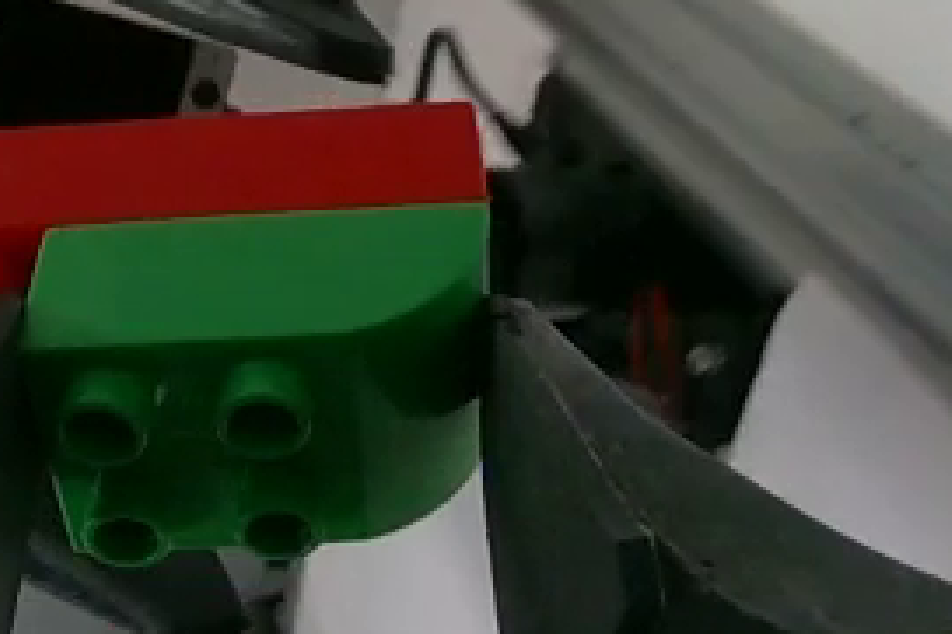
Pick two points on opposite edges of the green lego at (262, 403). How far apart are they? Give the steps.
Actual size ≈ 3.7 cm
Edges: (250, 214), (273, 553)
Apparent size = √((273 − 250)² + (553 − 214)²) = 340 px
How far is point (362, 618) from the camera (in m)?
0.91
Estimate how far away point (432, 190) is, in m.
0.14
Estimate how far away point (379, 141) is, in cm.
15.2
